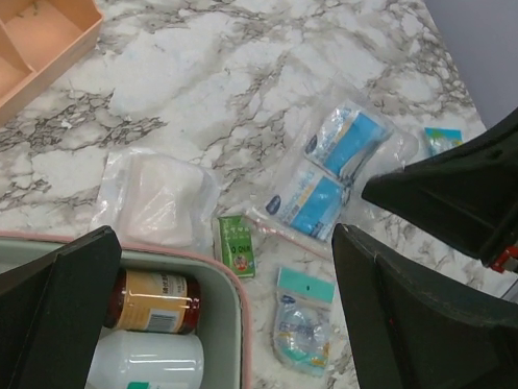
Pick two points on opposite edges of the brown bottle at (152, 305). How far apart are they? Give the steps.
True span ≈ 4.3 cm
Endpoints: (150, 331), (156, 272)
Span in pixels = sqrt((156 - 150)^2 + (331 - 272)^2) = 59 px
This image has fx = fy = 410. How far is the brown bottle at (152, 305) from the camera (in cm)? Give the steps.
Distance = focal length * true span / span in pixels = 410 * 4.3 / 59 = 29.9 cm
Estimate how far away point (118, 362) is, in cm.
27.6
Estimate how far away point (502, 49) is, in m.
0.666
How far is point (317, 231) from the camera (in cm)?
28.5
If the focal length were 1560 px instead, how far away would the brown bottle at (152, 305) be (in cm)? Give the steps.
Distance = focal length * true span / span in pixels = 1560 * 4.3 / 59 = 113.7 cm
